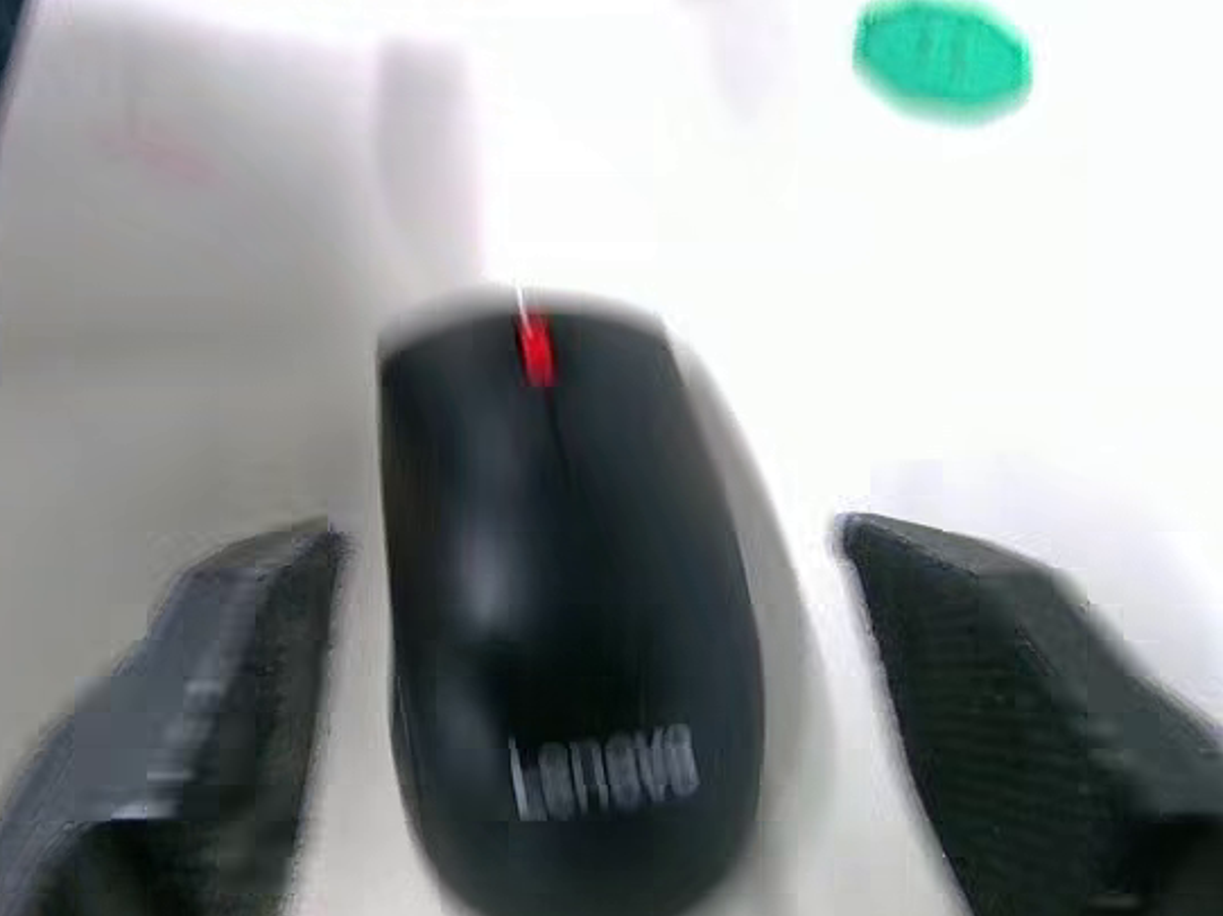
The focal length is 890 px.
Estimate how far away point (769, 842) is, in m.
0.142
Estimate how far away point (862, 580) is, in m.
0.099
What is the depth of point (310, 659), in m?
0.082
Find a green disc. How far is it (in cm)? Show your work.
Position in the image: (939, 55)
Opposite edges: (852, 40), (1033, 70)
Size in the image = sqrt((1033 - 852)**2 + (70 - 40)**2) = 183 px
Actual size ~ 4.8 cm
Depth = focal length * actual size / size in the image = 890 * 4.8 / 183 = 23.3 cm
